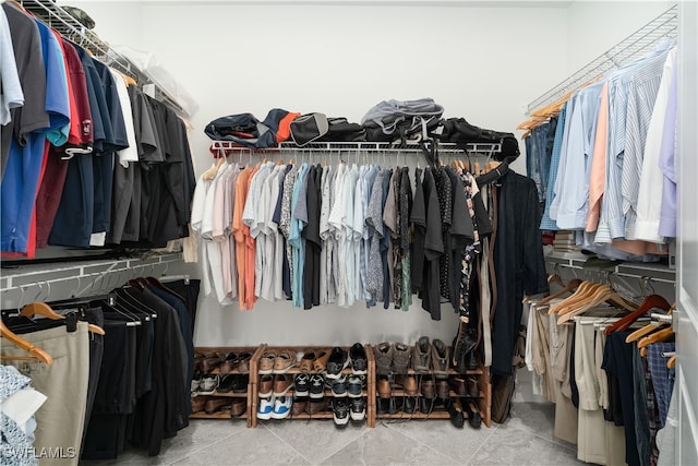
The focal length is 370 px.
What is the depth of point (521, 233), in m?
2.194
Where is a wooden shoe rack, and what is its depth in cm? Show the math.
Pixel: (327, 391)
Opposite edges: (250, 382), (374, 386)
Apparent size = √((374 - 250)² + (386 - 382)²) = 124 px
Actual size ≈ 75.7 cm
Depth = focal length × actual size / apparent size = 370 × 75.7 / 124 = 225.9 cm
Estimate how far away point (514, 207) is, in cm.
220.7
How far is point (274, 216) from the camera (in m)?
2.070
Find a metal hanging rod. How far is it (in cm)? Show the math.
Pixel: (363, 147)
Opposite edges: (211, 147), (501, 147)
Apparent size = 501 - 211 = 290 px
Actual size ≈ 187.4 cm
Depth = focal length × actual size / apparent size = 370 × 187.4 / 290 = 239.1 cm
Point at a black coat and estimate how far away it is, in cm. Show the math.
Pixel: (516, 262)
Opposite edges: (505, 373), (522, 177)
Apparent size = √((522 - 505)² + (373 - 177)²) = 197 px
Actual size ≈ 115.8 cm
Depth = focal length × actual size / apparent size = 370 × 115.8 / 197 = 217.5 cm
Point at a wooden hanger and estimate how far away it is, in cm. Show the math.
Pixel: (52, 314)
Opposite edges: (23, 307), (104, 331)
Apparent size = √((104 - 23)² + (331 - 307)²) = 84 px
Actual size ≈ 34.4 cm
Depth = focal length × actual size / apparent size = 370 × 34.4 / 84 = 151.5 cm
